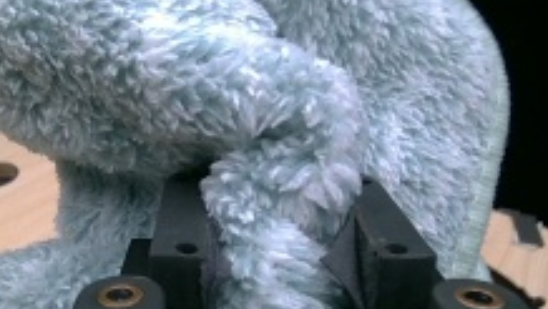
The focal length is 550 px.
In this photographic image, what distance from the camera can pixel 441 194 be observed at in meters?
0.11

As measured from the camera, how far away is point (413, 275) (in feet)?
0.25

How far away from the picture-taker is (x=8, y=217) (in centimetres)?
46.0

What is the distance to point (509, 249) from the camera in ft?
1.60

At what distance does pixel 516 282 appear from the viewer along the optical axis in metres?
0.45

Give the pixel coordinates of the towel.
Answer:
(194, 48)

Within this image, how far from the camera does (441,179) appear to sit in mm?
107

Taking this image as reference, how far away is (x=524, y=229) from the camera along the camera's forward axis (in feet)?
1.69

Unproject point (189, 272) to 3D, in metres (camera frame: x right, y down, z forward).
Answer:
(-0.012, 0.016, 0.073)

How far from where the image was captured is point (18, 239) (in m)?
0.44
